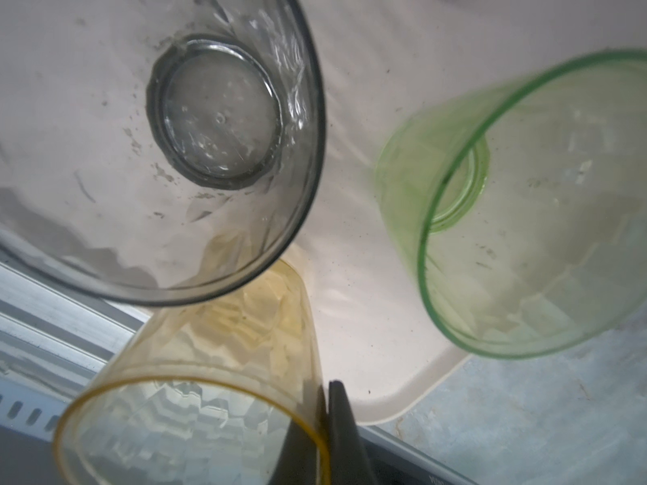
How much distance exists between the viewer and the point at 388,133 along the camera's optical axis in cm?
13.1

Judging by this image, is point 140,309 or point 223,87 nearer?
point 223,87

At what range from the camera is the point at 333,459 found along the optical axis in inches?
2.48

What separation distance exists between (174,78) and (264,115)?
38 mm

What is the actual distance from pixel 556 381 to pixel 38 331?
0.363 m

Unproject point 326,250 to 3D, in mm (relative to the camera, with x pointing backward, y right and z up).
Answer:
(-151, 2, -4)

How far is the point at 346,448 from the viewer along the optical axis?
0.065m

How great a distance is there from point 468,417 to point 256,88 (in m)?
0.271

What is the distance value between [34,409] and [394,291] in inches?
9.49

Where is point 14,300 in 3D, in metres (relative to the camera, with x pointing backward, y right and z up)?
(-0.149, -0.169, -0.029)

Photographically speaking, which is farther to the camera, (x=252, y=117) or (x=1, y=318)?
(x=1, y=318)

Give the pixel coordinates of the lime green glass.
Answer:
(562,209)

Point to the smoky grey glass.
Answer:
[163, 147]

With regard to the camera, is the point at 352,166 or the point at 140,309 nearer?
the point at 352,166

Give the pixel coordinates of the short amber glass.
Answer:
(205, 357)

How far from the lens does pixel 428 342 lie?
0.609 ft

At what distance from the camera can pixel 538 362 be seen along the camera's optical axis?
20.8 centimetres

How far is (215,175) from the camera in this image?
130 mm

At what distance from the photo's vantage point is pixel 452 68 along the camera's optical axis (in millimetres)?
123

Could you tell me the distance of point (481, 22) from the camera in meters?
0.117
